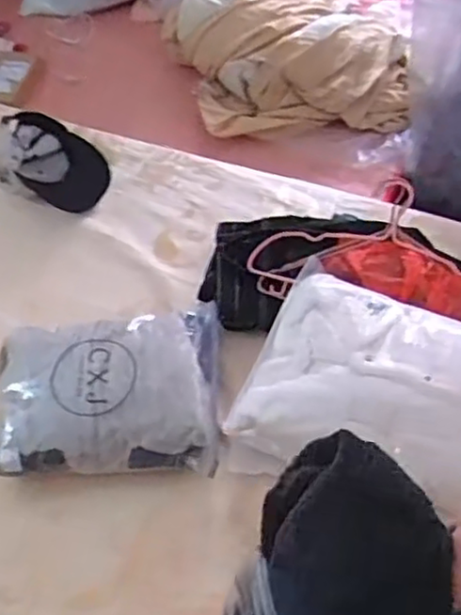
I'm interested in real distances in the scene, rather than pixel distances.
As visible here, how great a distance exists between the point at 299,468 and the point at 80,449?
505 millimetres

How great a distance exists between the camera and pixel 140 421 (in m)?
1.004

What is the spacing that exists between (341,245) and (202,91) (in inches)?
28.78

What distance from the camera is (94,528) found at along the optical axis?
100.5cm

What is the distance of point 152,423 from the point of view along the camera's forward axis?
1005mm

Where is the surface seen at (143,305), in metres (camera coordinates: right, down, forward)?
(-0.162, -0.004, 1.256)

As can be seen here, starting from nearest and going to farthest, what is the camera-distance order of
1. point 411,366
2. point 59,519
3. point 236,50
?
point 411,366
point 59,519
point 236,50

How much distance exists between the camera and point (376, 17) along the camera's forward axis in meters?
1.667

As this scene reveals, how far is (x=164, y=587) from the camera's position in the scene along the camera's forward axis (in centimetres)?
94.9

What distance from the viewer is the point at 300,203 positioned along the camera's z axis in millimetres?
1328

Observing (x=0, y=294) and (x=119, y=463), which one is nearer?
(x=119, y=463)

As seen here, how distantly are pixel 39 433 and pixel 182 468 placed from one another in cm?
22.1

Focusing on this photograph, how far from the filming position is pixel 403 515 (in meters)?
0.550

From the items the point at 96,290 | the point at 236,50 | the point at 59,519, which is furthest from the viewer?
the point at 236,50

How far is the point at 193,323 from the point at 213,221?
0.946 ft

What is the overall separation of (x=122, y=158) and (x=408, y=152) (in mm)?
621

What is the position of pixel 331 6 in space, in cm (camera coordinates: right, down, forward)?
(23.7, -70.4, 158.9)

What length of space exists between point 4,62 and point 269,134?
0.745 m

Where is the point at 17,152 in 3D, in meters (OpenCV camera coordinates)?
(-0.431, -0.312, 1.377)

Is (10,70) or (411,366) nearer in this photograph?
(411,366)

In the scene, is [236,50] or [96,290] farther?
[236,50]

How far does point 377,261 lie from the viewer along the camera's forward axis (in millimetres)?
1091

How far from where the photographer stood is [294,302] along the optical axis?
1.019m
